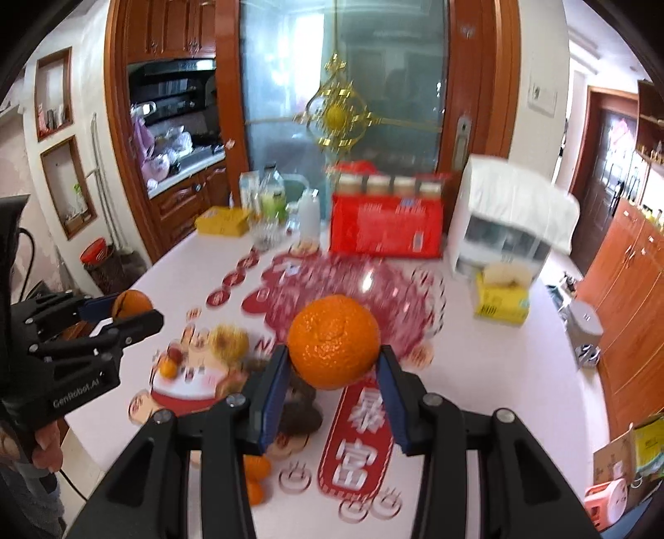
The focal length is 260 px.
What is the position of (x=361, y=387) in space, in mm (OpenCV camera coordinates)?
(46, 164, 382)

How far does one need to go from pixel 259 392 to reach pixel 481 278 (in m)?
0.559

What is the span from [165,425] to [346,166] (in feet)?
2.024

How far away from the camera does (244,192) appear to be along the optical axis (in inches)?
30.28

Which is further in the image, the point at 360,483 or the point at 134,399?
the point at 134,399

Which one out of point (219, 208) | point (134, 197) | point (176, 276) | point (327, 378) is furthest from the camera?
point (134, 197)

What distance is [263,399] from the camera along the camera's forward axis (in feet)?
0.247

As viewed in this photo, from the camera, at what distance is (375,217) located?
1.877ft

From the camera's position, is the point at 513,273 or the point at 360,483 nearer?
the point at 360,483

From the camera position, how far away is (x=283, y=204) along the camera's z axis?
0.718 m

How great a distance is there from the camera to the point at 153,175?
1.126m

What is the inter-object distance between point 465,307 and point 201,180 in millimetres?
1778

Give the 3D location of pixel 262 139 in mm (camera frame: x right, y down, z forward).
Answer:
(-228, -469, 697)

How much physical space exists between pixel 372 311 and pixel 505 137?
561mm

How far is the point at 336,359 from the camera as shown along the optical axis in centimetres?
10.2

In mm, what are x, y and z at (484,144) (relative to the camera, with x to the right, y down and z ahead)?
(387, -359, 488)

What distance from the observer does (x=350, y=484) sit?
26.6cm

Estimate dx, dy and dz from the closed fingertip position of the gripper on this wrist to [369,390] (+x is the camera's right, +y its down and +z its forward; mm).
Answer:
(57, 131, 249)

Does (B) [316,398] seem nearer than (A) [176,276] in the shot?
Yes

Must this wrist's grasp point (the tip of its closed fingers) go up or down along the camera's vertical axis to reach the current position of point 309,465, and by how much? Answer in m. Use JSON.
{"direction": "down", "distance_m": 0.214}

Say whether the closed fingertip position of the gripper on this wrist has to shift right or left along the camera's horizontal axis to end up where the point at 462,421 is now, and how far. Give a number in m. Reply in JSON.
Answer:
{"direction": "right", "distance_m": 0.037}

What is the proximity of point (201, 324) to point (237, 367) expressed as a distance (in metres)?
0.143

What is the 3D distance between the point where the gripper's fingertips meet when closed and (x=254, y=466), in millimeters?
253

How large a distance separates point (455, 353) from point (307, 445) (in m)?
0.306

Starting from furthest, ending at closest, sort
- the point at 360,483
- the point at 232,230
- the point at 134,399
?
the point at 232,230 > the point at 134,399 > the point at 360,483

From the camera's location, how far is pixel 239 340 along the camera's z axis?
0.391 m

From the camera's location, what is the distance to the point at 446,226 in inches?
27.03
